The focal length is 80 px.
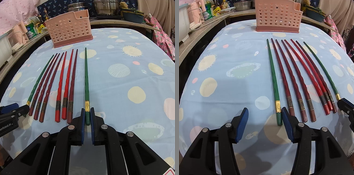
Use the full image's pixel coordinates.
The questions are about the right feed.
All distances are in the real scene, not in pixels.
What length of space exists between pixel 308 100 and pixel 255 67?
12.2 cm

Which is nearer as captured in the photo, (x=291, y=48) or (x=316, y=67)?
(x=316, y=67)

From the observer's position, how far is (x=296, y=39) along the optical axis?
0.242 metres

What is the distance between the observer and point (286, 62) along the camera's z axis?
0.177 meters

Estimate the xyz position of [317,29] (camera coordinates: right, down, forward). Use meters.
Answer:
(0.347, -0.385, 0.374)

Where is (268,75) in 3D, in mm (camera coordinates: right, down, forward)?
(4, -24, 161)

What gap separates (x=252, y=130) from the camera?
11.0cm

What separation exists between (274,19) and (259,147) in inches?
14.40

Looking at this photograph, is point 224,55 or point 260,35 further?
point 260,35

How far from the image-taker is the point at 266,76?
0.159 metres

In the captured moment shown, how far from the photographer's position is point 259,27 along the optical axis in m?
0.260

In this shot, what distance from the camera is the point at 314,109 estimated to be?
12.6 cm

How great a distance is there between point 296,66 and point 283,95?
7.7 centimetres

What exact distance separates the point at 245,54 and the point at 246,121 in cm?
15.9

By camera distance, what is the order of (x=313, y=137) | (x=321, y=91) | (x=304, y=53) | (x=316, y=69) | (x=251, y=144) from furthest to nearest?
(x=304, y=53)
(x=316, y=69)
(x=321, y=91)
(x=251, y=144)
(x=313, y=137)

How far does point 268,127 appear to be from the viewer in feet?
0.371

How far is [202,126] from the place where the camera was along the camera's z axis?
10.3 centimetres
